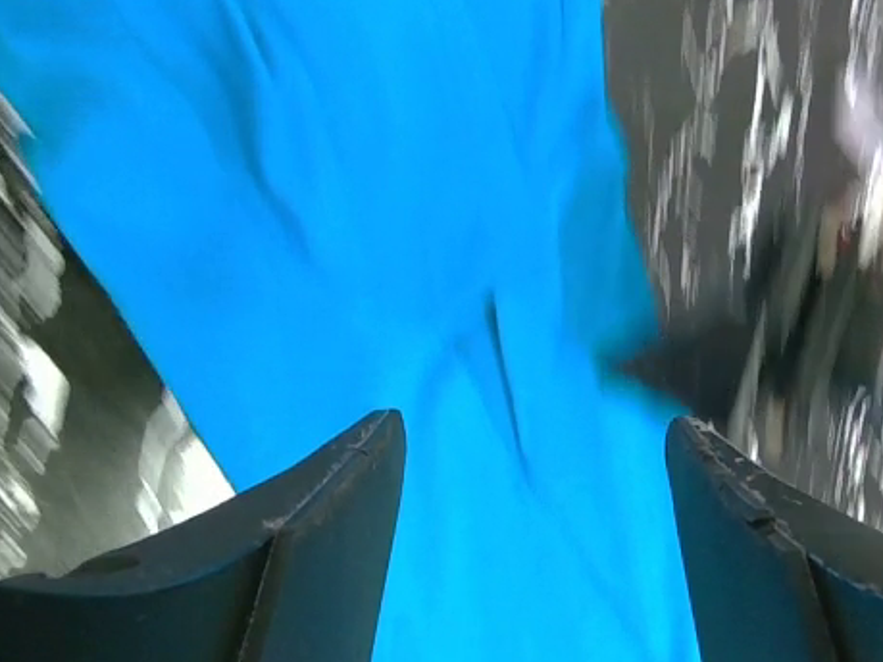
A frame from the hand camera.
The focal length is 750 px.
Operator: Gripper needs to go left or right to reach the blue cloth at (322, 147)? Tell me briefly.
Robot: Left, as far as I can tell.
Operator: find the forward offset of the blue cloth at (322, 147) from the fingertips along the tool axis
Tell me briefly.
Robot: 17.1 cm forward.
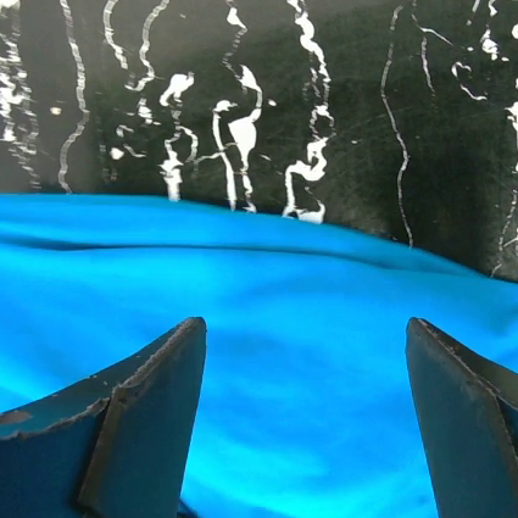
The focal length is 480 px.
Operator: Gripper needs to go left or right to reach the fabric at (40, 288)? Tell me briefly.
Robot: Left, as far as I can tell.
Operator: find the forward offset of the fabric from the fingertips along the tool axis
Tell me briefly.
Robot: 10.0 cm forward.
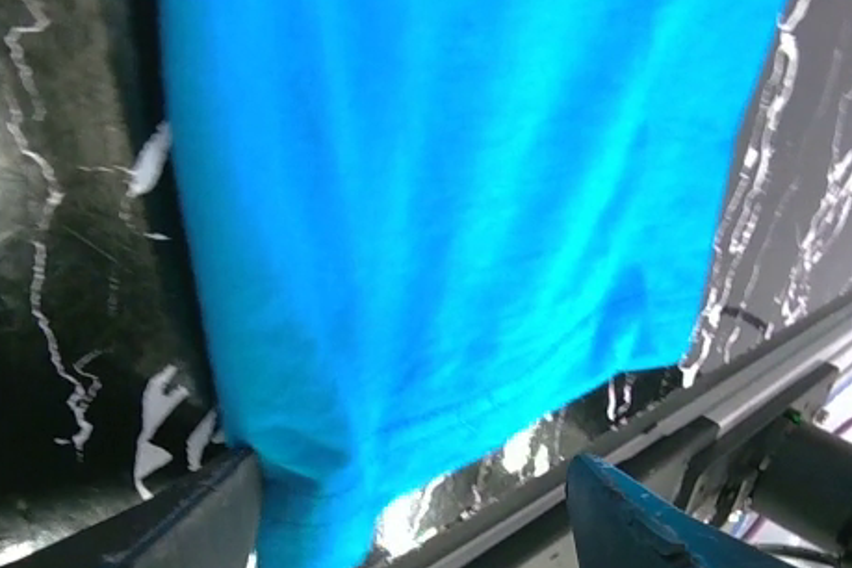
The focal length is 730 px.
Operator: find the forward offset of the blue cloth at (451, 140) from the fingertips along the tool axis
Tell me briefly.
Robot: 4.7 cm forward.
